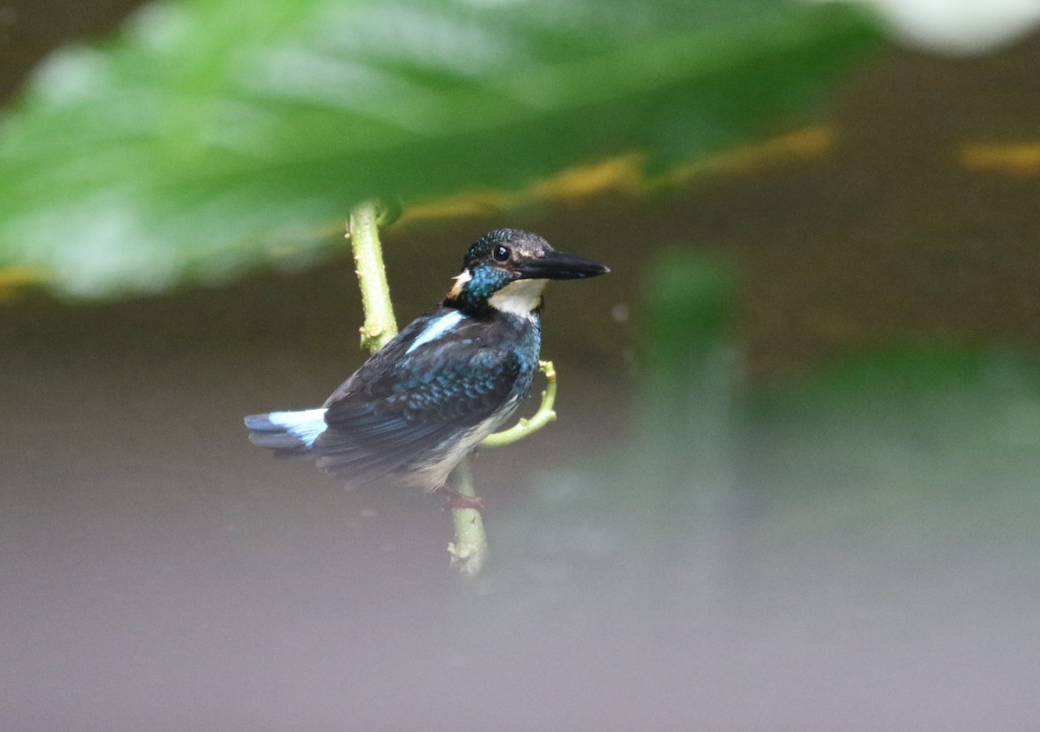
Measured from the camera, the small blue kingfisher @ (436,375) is 622 mm away.
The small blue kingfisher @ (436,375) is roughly 51 mm across.
